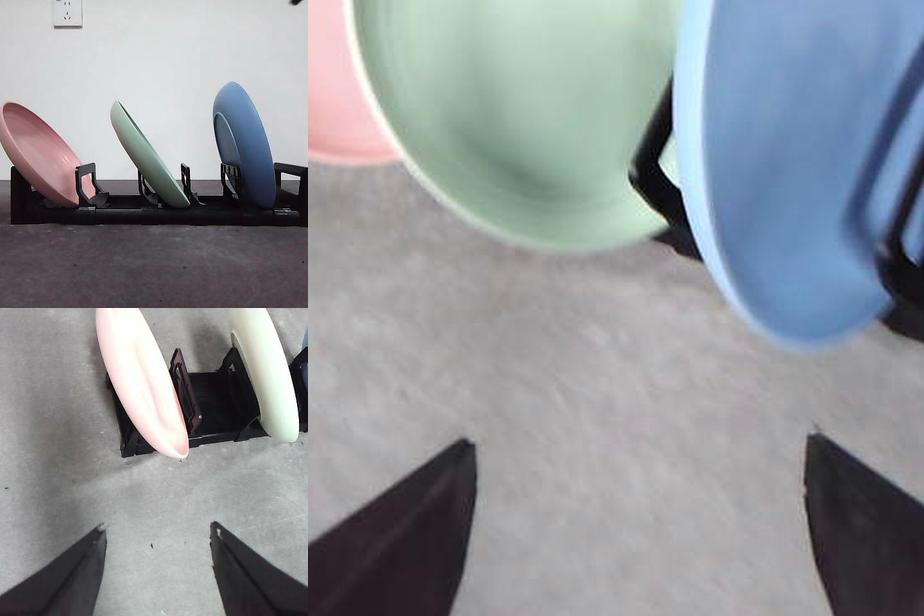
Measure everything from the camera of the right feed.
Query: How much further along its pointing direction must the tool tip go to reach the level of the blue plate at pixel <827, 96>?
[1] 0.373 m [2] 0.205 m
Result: 2
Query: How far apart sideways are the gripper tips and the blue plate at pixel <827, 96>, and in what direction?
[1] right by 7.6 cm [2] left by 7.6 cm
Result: 1
